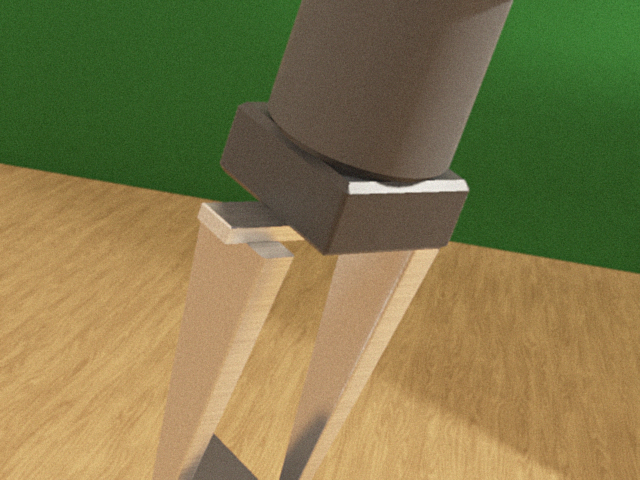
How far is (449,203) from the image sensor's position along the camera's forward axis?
0.542 metres

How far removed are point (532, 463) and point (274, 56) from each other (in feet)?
4.959

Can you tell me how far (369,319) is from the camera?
581 mm

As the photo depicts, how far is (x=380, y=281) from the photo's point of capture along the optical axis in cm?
57.6

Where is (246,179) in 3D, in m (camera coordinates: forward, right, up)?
(0.544, -0.023, 0.019)

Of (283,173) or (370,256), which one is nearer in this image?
(283,173)

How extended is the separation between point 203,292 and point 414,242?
0.069 m

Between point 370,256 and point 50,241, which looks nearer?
point 370,256

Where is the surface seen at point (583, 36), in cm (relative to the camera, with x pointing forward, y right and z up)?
(328.2, 50.2, 38.8)

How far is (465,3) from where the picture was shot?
498 mm

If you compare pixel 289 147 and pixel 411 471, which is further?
pixel 411 471

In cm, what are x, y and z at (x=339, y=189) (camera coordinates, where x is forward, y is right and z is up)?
(51.2, 0.6, 1.5)

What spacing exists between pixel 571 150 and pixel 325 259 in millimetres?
603

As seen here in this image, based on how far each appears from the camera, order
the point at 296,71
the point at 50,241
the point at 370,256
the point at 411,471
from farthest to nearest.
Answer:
the point at 50,241 > the point at 411,471 > the point at 370,256 > the point at 296,71

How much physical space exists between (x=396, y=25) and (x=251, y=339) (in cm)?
11.2

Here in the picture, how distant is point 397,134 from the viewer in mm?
513

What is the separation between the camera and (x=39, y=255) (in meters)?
2.695

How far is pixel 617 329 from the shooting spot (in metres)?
2.819

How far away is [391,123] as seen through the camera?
0.511 m

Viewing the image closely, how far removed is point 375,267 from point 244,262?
0.065 meters

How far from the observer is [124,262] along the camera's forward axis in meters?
2.740

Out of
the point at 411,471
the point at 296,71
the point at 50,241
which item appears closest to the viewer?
the point at 296,71

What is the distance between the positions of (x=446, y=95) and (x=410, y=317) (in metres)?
2.167
